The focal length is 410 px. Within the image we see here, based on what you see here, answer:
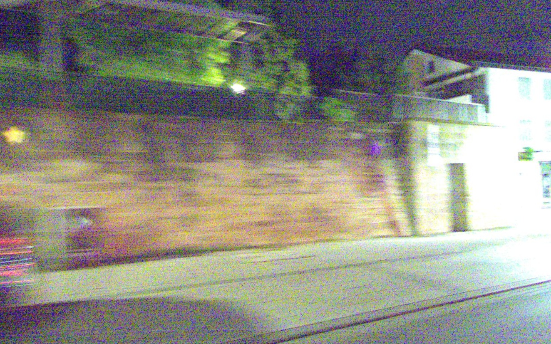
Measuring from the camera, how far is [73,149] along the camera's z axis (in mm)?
7272

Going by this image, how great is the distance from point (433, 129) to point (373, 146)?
233cm

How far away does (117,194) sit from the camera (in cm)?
764

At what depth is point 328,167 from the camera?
1078 centimetres

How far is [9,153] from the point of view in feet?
22.1

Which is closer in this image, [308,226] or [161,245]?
[161,245]

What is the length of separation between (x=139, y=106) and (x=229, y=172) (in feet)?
8.09

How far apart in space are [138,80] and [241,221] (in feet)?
13.6

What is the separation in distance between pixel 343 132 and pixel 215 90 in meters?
3.59

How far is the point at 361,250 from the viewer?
8.96 m

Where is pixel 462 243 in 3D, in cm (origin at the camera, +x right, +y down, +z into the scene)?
(455, 168, 1028)

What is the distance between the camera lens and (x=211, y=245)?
28.4ft

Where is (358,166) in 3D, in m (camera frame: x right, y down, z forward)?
(2.30, -0.15, 11.47)

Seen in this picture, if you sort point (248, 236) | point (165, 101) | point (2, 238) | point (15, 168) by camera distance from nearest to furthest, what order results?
point (2, 238), point (15, 168), point (248, 236), point (165, 101)

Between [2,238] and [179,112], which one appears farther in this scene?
[179,112]

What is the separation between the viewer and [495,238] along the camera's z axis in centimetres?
1127

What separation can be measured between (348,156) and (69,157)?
6.96 m

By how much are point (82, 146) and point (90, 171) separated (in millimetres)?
463

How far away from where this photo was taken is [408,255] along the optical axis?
28.1 feet

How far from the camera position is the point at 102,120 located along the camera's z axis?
7.67 meters

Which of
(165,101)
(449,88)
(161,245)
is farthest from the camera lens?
(449,88)

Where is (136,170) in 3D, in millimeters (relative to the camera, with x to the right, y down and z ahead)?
(-2732, -26, 7888)

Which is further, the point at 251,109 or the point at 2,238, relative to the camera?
the point at 251,109
